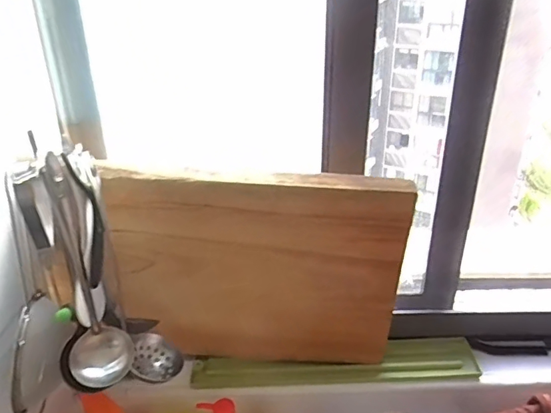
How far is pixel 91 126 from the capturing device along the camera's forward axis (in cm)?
67.8

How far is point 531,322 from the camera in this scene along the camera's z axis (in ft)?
2.558

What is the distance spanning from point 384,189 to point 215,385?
402 millimetres

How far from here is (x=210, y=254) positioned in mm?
648

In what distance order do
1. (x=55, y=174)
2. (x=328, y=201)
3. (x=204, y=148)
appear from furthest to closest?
(x=204, y=148) > (x=328, y=201) > (x=55, y=174)

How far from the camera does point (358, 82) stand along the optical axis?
23.57 inches

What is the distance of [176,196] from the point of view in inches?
22.95

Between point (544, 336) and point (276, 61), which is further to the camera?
point (544, 336)

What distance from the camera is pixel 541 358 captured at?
2.539 feet

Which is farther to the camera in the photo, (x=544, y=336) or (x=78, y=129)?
(x=544, y=336)

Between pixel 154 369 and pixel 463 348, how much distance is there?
48.7 cm

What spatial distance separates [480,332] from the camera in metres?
0.792

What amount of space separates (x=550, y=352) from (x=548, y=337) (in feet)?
0.077

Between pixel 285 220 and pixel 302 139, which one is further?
pixel 302 139

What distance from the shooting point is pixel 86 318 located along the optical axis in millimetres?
527

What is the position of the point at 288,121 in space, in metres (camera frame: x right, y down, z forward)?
(0.019, -0.121, 0.691)

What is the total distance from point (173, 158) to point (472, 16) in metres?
0.450

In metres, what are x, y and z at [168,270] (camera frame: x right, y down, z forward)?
(-0.144, 0.086, 0.661)

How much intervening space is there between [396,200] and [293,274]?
0.185 metres

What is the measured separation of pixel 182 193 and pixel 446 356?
0.501 metres

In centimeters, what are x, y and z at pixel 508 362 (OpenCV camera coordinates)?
(37.9, 25.5, 76.9)

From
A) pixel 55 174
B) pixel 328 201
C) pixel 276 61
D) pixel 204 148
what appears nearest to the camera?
pixel 55 174

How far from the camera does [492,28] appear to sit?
22.91 inches
